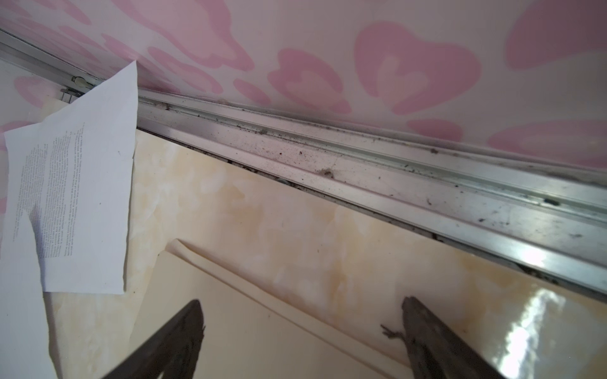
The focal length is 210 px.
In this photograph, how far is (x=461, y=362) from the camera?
0.200 feet

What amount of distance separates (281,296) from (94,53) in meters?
0.31

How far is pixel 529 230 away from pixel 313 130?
147 mm

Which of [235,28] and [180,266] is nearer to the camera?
[235,28]

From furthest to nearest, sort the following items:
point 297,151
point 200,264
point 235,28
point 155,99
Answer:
point 155,99 → point 297,151 → point 200,264 → point 235,28

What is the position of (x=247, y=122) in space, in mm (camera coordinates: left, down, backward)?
(54, -63, -211)

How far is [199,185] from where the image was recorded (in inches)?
6.40

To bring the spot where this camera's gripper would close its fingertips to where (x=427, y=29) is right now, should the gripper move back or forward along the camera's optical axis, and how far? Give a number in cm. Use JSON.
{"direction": "back", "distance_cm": 1.8}

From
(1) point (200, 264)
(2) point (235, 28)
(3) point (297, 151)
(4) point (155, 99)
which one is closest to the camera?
(2) point (235, 28)

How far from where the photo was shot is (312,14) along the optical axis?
0.289 ft

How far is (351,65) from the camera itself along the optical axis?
0.11 m

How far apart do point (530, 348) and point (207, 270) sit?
0.549 ft

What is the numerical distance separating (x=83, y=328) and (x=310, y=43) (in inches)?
11.63

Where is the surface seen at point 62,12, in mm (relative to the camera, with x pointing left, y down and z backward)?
(191, -133, -170)

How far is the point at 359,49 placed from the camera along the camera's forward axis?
0.317 ft

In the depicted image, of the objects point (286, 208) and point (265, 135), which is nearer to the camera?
point (286, 208)

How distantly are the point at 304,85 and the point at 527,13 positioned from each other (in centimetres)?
10.2

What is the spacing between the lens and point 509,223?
0.12 m

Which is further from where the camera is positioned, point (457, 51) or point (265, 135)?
point (265, 135)

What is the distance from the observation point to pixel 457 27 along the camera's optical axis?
0.237 feet

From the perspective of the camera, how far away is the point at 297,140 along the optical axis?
0.19 meters

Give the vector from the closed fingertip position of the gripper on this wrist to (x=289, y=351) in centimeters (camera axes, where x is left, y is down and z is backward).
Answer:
(0.6, 3.3, -2.3)

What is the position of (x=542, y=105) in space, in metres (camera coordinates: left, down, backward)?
(-0.100, -0.033, -0.088)

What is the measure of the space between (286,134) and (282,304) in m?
0.13

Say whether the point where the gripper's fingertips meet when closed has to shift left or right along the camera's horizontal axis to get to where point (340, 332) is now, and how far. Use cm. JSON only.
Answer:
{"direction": "right", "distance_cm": 2.1}

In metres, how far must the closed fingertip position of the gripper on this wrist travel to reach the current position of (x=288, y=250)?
0.04

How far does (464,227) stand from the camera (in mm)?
102
